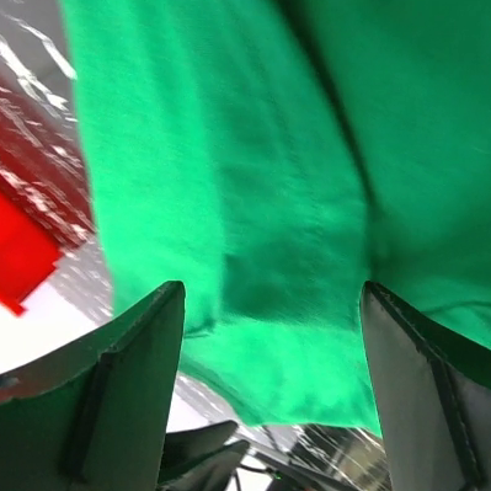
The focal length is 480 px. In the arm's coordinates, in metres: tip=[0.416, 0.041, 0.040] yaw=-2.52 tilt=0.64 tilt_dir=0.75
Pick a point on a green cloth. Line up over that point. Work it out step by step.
Green cloth: at (421, 111)
Where the gripper would land: (300, 255)
Gap right in the picture ≈ 0.022 m
Gap up in the picture ≈ 0.064 m
Picture right, in the arm's axes = (cos(yaw), sin(yaw)) = (cos(-2.52), sin(-2.52)) = (-0.813, -0.582)
Picture up, in the arm's axes = (-sin(yaw), cos(yaw)) = (0.582, -0.813)
Move = gap right * picture right + gap up * picture up = 0.022 * (-0.813, -0.582) + 0.064 * (0.582, -0.813) = (0.019, -0.065) m
Goal = tip + move = (0.416, 0.041) + (0.019, -0.065) = (0.435, -0.024) m
Length of the move = sqrt(0.019^2 + (-0.065)^2) = 0.068 m
Lined up before the move (within 0.02 m)? 0.068 >= 0.02, so no
